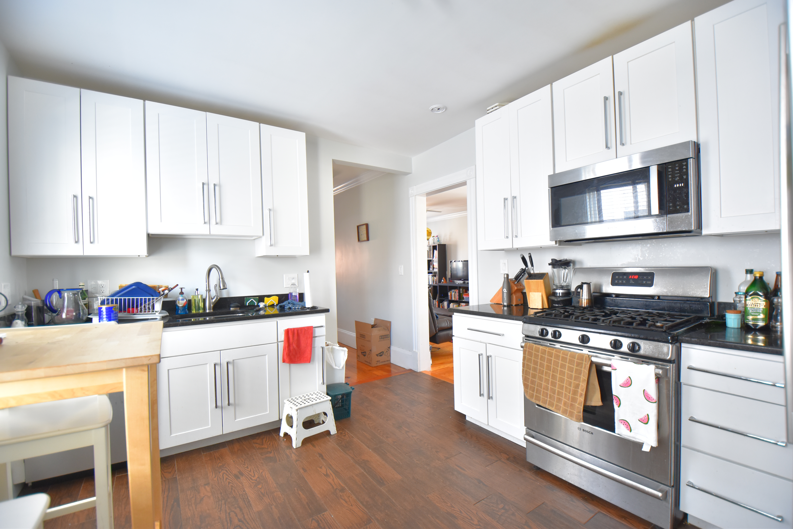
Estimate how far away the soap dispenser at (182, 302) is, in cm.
266.5
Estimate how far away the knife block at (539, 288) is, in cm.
243.6
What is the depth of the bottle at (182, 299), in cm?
266.5
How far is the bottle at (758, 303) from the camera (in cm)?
162.6
